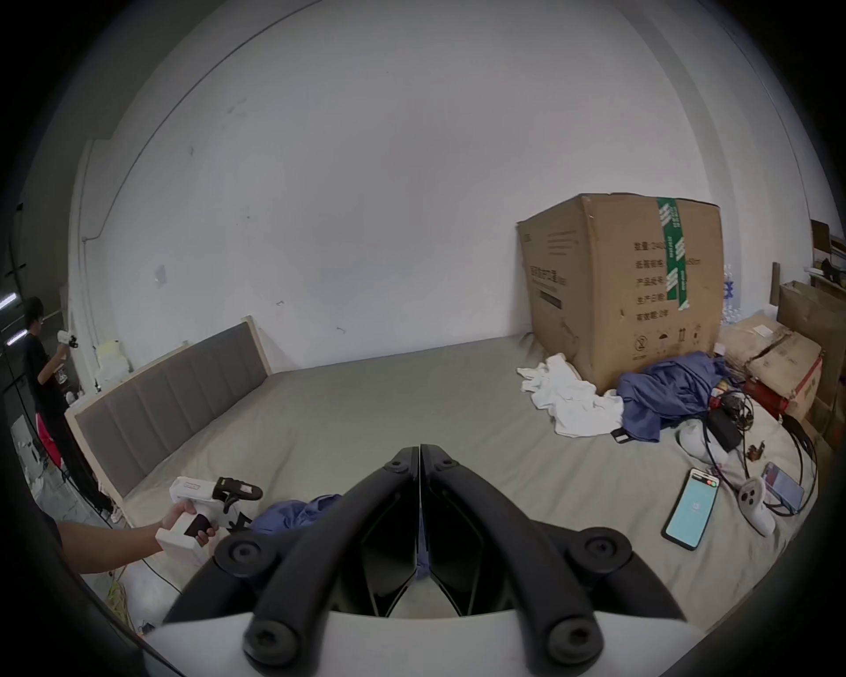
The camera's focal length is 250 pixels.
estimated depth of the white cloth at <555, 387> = 22.6 in
